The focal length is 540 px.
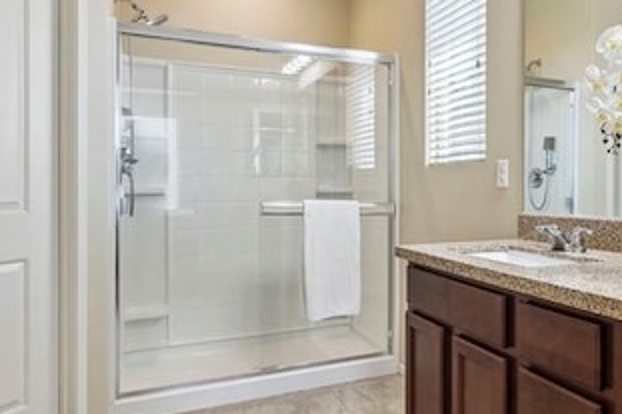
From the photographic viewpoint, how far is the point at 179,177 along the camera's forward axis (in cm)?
323

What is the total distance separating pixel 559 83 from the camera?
1.82 m

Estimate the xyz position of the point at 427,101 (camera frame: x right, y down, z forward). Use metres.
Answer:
(0.64, -0.57, 2.82)

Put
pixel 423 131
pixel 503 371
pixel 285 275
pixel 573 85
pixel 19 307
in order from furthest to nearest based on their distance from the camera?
pixel 285 275, pixel 423 131, pixel 19 307, pixel 573 85, pixel 503 371

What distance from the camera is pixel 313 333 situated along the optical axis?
135 inches

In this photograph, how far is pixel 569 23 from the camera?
1755mm

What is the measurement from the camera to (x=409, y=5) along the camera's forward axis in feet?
9.94

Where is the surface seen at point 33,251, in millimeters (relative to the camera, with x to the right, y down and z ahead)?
(-1049, 168, 2426)

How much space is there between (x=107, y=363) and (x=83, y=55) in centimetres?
133

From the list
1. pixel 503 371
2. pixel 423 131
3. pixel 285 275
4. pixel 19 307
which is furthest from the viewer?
pixel 285 275

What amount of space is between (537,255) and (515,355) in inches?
22.6

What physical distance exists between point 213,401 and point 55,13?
6.21ft

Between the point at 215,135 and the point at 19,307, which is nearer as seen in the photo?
the point at 19,307

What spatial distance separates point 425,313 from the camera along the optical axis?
1686 mm

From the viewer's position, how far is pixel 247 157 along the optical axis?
3343 millimetres

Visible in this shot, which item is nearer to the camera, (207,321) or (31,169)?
(31,169)

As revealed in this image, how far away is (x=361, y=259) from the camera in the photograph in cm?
317

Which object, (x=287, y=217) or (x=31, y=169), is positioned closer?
(x=31, y=169)

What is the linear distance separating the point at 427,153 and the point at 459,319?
4.97 feet

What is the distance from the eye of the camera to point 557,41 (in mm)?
1814

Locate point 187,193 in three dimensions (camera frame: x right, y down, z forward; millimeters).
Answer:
(-650, -85, 3263)

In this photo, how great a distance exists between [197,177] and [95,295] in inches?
36.0

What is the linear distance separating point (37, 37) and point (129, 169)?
805 millimetres
